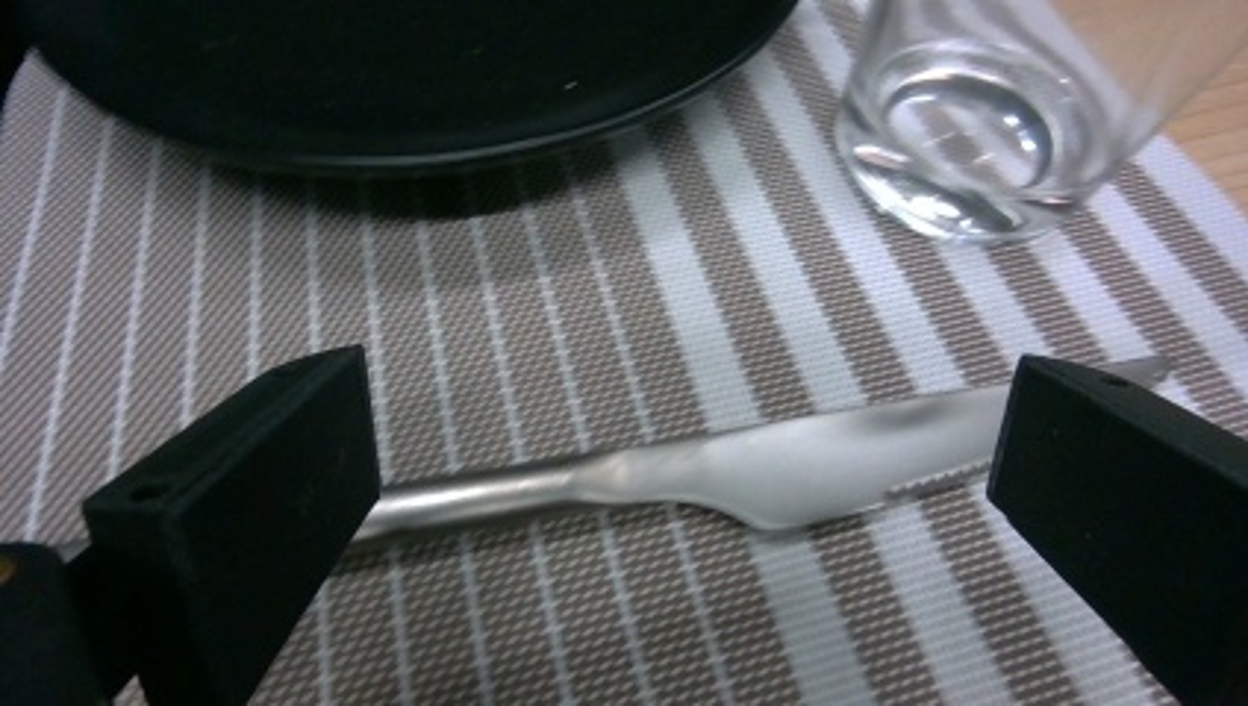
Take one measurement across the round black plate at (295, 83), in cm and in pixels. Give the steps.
Actual span ≈ 14.4 cm
Edge pixels: (72, 85), (707, 85)
Apparent span = 707 - 72 = 635 px
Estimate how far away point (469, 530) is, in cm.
11.7
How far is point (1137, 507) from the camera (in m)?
0.067
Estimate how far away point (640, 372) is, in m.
0.134
